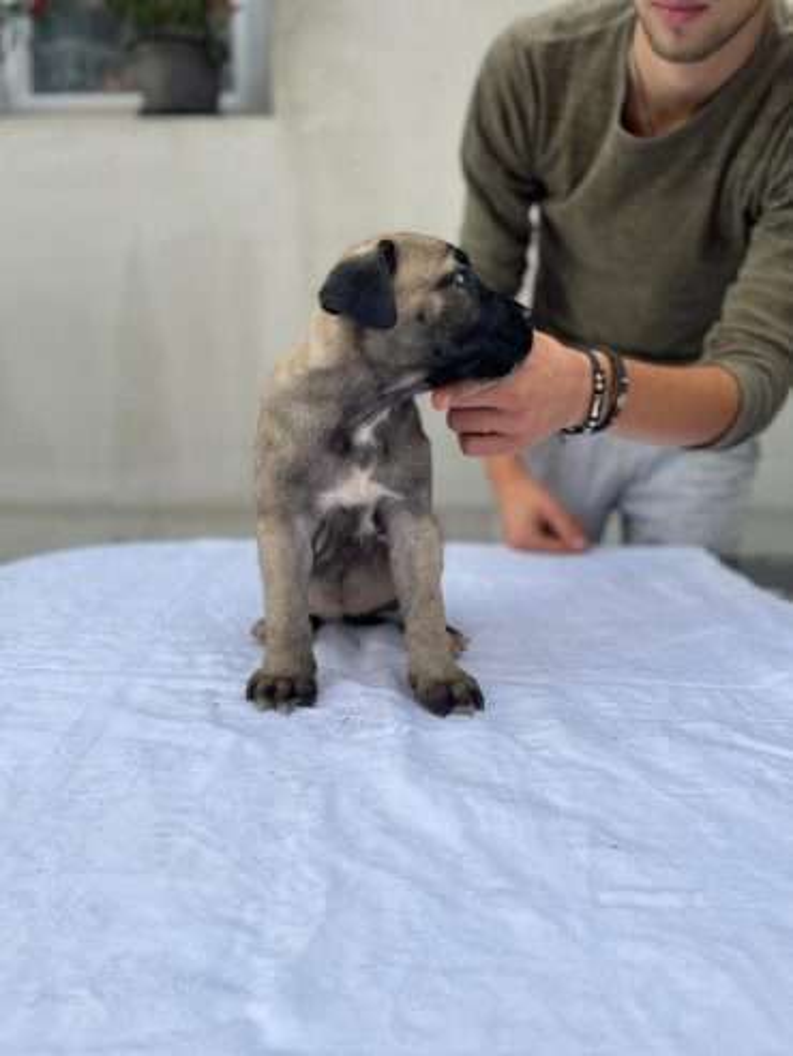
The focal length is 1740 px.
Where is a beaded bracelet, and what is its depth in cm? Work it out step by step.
Pixel: (594, 397)
Edge pixels: (586, 431), (596, 356)
Apparent size = √((596 − 586)² + (431 − 356)²) = 76 px
True size ≈ 6.7 cm
Depth = focal length × true size ÷ apparent size = 1740 × 6.7 ÷ 76 = 153.4 cm
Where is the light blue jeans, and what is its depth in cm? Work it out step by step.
Pixel: (650, 489)
Edge pixels: (528, 465), (746, 504)
Apparent size = √((746 − 528)² + (504 − 465)²) = 221 px
True size ≈ 27.1 cm
Depth = focal length × true size ÷ apparent size = 1740 × 27.1 ÷ 221 = 213.4 cm
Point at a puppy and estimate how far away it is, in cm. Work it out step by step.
Pixel: (371, 461)
Edge pixels: (307, 705), (414, 234)
Apparent size = √((414 − 307)² + (705 − 234)²) = 483 px
True size ≈ 40.8 cm
Depth = focal length × true size ÷ apparent size = 1740 × 40.8 ÷ 483 = 147.0 cm
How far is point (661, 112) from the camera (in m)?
1.840
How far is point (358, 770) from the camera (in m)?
1.323
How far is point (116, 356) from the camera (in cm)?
256.9
